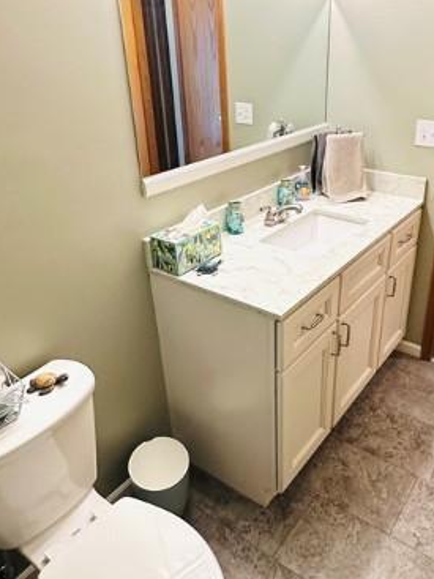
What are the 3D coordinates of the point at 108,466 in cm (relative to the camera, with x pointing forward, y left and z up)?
(181, 37, -62)

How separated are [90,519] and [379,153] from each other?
1875mm

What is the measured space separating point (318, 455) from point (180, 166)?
49.8 inches

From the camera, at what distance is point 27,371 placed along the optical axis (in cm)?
145

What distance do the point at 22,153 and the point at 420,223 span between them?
171 centimetres

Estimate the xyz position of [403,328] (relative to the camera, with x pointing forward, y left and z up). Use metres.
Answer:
(2.41, -0.98, -0.20)

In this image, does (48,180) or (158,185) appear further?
(158,185)

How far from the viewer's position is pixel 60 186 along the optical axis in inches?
53.8

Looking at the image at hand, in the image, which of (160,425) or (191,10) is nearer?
(191,10)

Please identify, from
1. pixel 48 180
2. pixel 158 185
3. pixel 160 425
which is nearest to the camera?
pixel 48 180

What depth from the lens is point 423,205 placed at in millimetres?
2128

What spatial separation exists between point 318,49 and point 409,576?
213 cm

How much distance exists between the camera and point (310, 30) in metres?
2.06

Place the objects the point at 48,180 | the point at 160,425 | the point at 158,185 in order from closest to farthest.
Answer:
1. the point at 48,180
2. the point at 158,185
3. the point at 160,425

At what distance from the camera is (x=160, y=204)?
65.0 inches

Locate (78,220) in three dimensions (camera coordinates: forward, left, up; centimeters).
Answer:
(144, 39, 21)

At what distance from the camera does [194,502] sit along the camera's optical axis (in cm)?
186

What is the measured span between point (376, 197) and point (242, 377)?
1.17m

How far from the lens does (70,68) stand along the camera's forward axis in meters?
1.29

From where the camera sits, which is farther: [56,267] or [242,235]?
[242,235]

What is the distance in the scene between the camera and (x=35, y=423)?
1.25m

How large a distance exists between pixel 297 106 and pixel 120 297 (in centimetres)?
121

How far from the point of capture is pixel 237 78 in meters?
1.82
